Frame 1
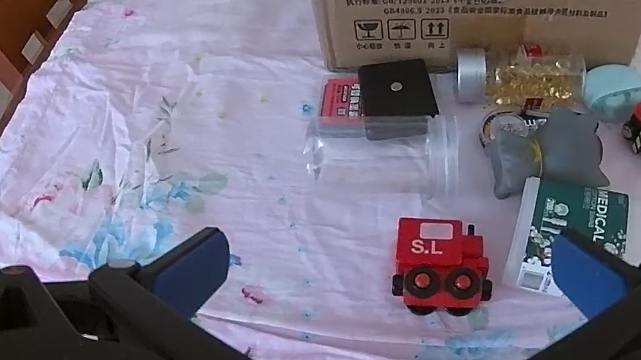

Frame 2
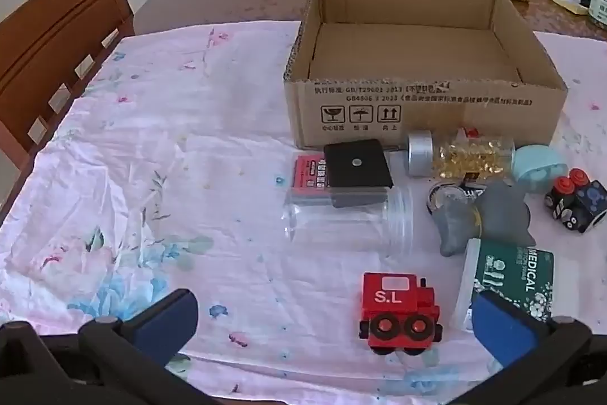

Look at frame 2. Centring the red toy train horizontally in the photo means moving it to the left.
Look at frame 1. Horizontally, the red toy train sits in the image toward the right.
